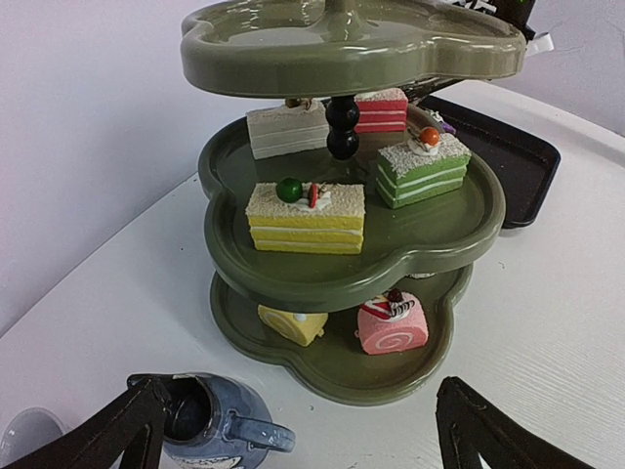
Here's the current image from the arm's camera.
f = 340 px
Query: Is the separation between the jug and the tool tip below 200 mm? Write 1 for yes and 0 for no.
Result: 1
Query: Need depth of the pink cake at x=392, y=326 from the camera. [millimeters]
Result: 251
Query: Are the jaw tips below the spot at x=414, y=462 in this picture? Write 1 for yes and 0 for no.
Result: 0
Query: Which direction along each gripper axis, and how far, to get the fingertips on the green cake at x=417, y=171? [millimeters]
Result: right by 72, up by 34 and forward by 136
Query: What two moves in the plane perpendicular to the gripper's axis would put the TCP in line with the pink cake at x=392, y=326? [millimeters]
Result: right by 70 and down by 89
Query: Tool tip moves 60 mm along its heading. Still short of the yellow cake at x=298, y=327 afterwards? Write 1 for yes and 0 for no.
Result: 1
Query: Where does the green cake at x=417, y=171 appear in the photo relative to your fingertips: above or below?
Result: above
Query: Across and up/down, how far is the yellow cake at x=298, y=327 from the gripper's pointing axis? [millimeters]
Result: left by 4 and down by 101
